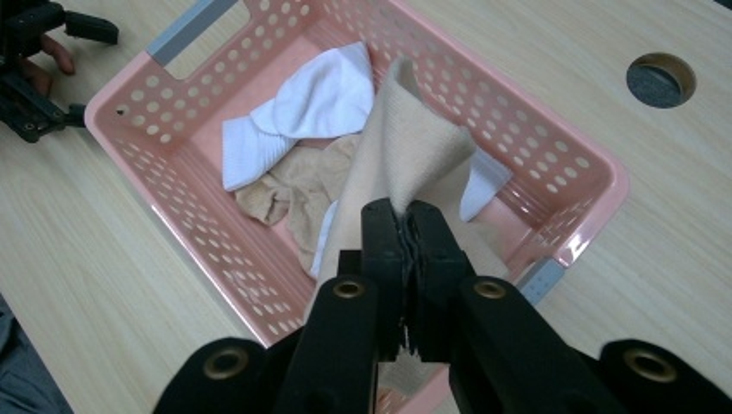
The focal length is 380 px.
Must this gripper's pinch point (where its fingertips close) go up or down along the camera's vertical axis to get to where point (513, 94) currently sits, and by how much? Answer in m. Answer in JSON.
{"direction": "up", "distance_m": 0.074}

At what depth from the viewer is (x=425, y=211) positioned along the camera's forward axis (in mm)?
105

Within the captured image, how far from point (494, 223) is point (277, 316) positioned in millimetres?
170

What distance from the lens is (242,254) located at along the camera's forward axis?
0.28m

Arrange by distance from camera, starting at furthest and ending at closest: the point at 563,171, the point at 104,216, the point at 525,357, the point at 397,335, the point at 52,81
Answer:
1. the point at 52,81
2. the point at 104,216
3. the point at 563,171
4. the point at 397,335
5. the point at 525,357

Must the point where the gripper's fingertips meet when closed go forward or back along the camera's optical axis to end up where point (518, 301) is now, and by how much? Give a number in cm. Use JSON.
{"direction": "back", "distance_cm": 4.5}

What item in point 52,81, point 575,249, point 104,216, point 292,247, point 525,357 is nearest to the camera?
point 525,357

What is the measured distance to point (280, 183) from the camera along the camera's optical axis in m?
0.30

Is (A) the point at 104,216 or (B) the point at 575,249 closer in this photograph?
(B) the point at 575,249

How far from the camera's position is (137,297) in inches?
12.22

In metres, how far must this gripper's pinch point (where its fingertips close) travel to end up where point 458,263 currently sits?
0.04

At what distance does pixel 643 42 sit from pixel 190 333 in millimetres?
436

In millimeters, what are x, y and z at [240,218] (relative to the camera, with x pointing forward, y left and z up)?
(312, 103, -10)

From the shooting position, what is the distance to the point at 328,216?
0.27 metres

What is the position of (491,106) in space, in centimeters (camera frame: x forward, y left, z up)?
(25.0, -8.4, 6.7)

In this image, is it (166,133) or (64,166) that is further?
(64,166)

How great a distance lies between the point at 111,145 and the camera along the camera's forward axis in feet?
0.83

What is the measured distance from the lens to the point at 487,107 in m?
0.25

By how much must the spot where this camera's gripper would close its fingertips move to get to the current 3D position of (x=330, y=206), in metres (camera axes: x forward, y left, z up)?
(0.166, 0.035, 0.007)

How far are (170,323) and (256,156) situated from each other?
0.499 ft

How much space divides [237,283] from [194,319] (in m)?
0.10

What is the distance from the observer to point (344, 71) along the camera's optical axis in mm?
317

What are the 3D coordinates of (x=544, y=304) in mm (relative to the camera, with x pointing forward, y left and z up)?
(269, -129, -71)

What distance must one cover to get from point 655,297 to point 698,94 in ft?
0.54

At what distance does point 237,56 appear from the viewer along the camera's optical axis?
31.5cm

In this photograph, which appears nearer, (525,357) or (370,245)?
(525,357)

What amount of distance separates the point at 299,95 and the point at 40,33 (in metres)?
0.25
